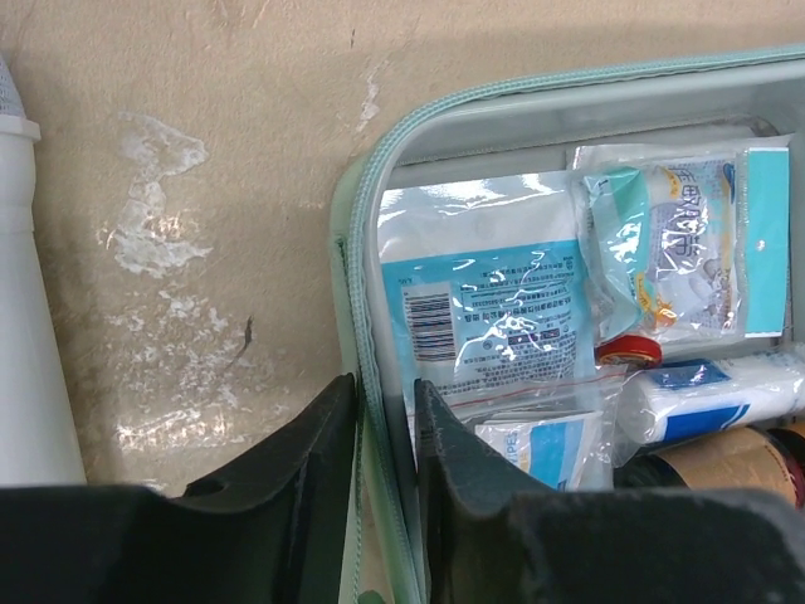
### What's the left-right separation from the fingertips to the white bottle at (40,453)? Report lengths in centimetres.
left 11.4 cm

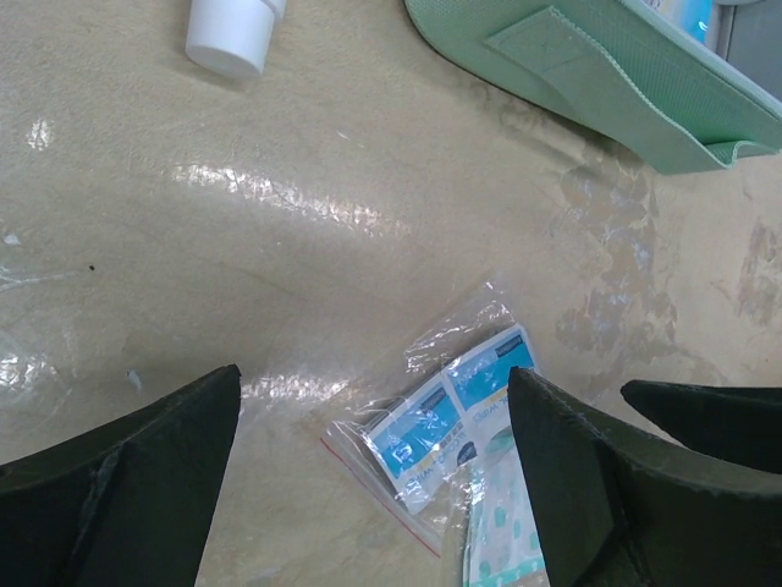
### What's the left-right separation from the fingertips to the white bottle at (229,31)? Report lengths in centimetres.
left 4.5 cm

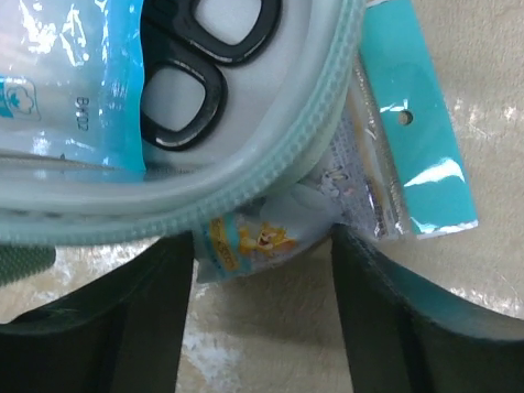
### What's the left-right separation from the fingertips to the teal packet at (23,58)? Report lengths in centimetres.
left 7.3 cm

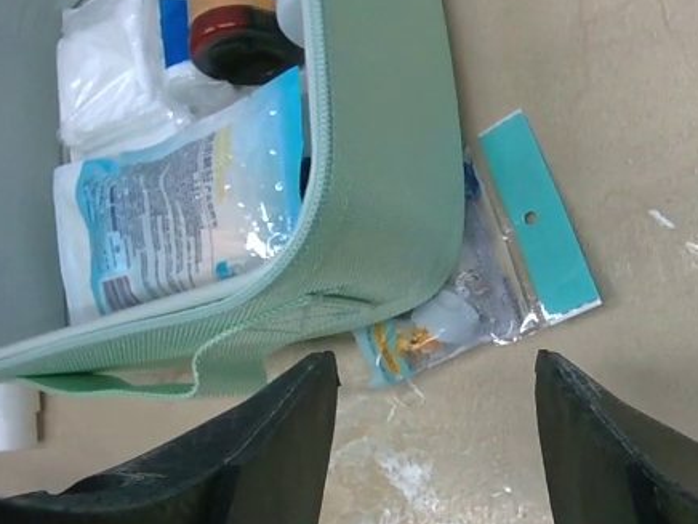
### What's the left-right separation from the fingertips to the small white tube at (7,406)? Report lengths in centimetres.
left 25.1 cm

